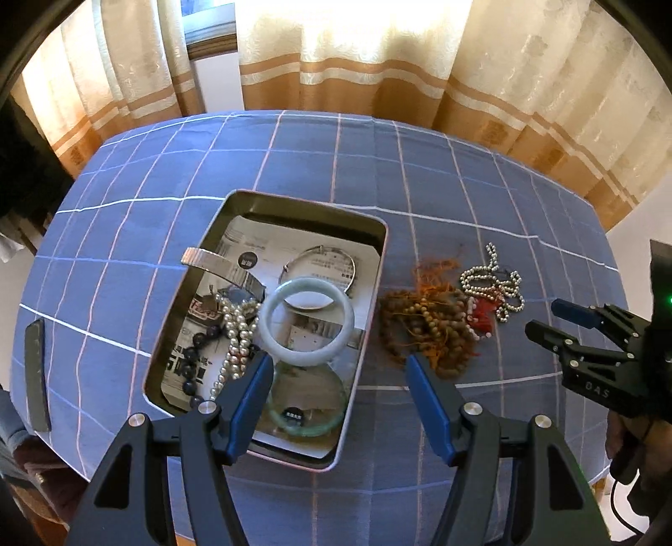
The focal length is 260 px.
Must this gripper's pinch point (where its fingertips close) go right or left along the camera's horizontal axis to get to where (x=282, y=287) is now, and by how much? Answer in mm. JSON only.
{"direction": "left", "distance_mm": 45}

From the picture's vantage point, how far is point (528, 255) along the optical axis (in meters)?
0.274

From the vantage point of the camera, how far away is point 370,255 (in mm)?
244

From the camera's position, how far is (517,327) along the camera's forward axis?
0.769 feet

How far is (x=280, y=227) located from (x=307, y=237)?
30 millimetres

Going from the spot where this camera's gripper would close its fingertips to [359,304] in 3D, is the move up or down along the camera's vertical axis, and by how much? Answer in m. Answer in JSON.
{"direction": "up", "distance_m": 0.021}

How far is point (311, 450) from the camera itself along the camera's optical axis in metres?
0.173

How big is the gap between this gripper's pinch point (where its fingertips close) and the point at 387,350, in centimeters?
9.6

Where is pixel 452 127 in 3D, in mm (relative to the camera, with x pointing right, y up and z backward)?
(347, 492, -615)

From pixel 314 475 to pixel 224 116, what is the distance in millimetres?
497

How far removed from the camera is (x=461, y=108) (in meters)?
0.544

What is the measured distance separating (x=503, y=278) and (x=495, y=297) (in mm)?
32

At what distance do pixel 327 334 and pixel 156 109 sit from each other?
0.787 m

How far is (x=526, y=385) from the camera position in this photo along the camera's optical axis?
0.209 meters

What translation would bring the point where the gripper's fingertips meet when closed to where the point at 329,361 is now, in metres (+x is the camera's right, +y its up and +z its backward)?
(-0.007, -0.026, -0.078)

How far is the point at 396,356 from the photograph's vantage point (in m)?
0.213

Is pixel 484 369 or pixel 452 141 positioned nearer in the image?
pixel 484 369

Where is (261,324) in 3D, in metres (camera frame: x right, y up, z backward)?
(-0.058, -0.027, -0.187)

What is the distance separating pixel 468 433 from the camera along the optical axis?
66 millimetres

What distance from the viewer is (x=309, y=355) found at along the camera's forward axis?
175mm

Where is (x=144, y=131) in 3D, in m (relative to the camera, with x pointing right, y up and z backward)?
(-0.378, 0.307, -0.323)

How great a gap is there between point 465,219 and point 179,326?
13.03 inches

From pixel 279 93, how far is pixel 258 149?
0.474 m

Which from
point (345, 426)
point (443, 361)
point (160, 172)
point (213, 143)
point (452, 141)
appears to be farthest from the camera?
point (452, 141)

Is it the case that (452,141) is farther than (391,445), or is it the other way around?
(452,141)

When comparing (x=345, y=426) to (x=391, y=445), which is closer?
(x=345, y=426)

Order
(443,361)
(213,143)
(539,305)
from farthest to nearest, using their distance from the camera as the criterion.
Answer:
(213,143), (539,305), (443,361)
